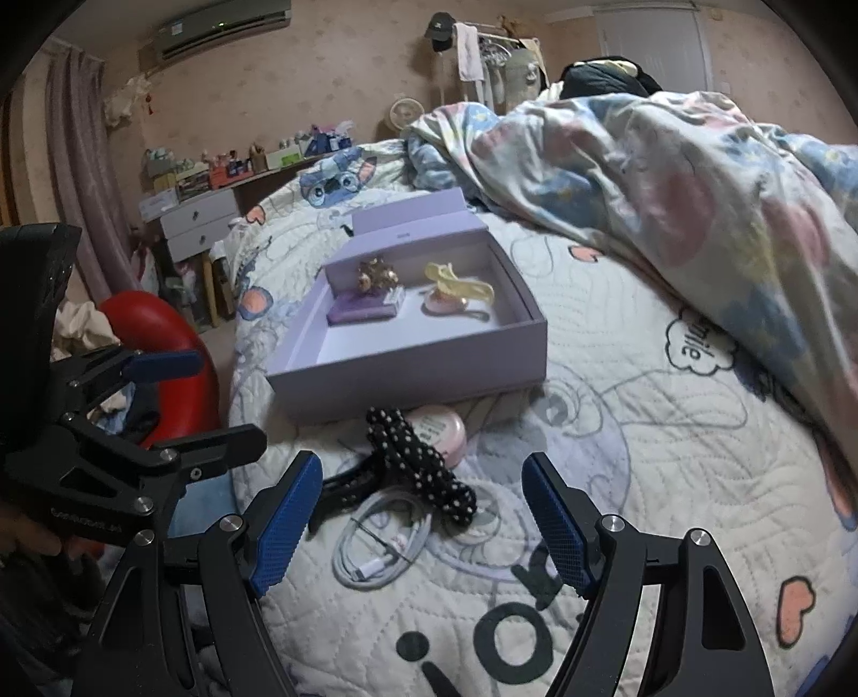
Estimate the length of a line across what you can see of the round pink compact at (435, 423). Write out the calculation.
Actual size ≈ 4.7 cm
Endpoints: (420, 407), (464, 453)
Size in pixels = √((464 - 420)² + (453 - 407)²) = 64 px
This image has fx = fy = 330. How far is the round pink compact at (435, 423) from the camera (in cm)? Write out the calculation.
Depth = focal length × actual size / size in pixels = 330 × 4.7 / 64 = 24.2 cm
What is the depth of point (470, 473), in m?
0.22
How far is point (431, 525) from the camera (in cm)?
19.5
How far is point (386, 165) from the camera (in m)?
0.84
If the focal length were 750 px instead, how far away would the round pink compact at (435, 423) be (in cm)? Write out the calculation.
Depth = focal length × actual size / size in pixels = 750 × 4.7 / 64 = 55.1 cm
